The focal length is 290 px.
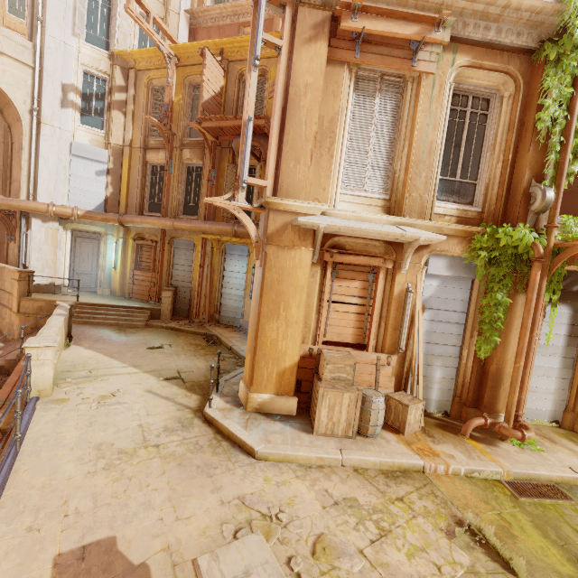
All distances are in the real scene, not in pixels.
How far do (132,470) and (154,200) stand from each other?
1425cm

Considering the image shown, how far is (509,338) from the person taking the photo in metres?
6.57

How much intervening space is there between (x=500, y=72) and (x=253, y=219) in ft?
31.5

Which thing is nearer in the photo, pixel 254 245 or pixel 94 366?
pixel 254 245

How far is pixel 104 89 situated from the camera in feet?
48.8

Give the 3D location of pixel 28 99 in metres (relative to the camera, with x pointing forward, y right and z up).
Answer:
(13.24, -11.94, 8.67)

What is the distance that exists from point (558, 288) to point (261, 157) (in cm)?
1170

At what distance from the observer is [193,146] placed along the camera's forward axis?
566 inches

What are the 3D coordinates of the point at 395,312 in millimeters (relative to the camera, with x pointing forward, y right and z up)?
(6609, 2427, -547)

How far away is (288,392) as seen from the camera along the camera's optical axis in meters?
6.33

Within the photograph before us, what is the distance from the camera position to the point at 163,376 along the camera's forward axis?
311 inches

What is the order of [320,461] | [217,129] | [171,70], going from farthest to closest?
[171,70] → [217,129] → [320,461]

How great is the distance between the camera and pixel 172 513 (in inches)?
148

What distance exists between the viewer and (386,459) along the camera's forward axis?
201 inches

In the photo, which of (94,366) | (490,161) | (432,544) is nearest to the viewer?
(432,544)

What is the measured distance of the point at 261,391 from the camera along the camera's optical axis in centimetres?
630

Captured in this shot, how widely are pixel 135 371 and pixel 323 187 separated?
6.92 meters

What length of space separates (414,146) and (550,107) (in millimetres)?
2724

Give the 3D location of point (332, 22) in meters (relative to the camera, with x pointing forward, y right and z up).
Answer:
(6.06, 0.92, 5.60)

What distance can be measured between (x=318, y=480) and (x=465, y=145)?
7805 millimetres

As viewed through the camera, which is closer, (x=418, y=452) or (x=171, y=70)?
(x=418, y=452)

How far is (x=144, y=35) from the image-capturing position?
15508 mm

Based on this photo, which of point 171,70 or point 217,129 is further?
point 171,70
